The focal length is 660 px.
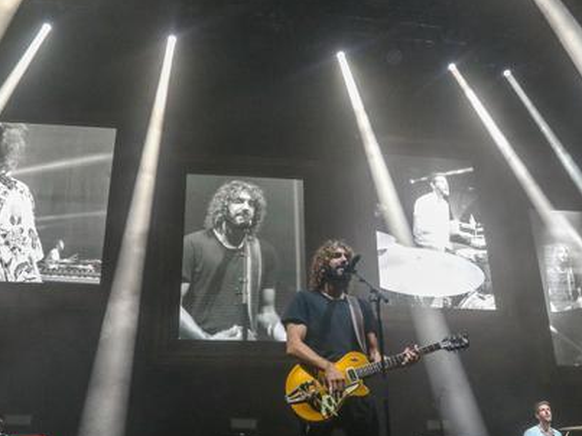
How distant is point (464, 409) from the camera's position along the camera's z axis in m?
6.28

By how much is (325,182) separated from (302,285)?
4.13 ft

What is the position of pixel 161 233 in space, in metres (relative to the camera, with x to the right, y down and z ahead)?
(-1.28, 0.15, 6.52)

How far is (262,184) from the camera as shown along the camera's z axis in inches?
270

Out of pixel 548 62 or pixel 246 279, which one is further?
pixel 548 62

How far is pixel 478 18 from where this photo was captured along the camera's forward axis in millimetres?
7039

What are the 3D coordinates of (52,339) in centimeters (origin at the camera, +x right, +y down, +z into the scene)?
(-218, 112, 606)

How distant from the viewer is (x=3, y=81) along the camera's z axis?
22.7 ft

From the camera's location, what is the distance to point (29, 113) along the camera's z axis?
6.82m

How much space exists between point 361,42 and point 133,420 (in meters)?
4.56

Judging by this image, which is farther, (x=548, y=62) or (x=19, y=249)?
(x=548, y=62)

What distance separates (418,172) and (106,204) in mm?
3267

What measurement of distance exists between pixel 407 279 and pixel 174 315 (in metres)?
2.33

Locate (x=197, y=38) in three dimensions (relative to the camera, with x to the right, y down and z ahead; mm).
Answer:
(-999, -1918, 7141)

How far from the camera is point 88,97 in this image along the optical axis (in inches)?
278

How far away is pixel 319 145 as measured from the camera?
286 inches

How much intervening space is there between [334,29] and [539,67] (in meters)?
2.44

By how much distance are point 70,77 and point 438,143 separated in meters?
4.05

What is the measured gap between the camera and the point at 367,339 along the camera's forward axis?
3.35 metres

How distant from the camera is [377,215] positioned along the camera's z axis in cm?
685
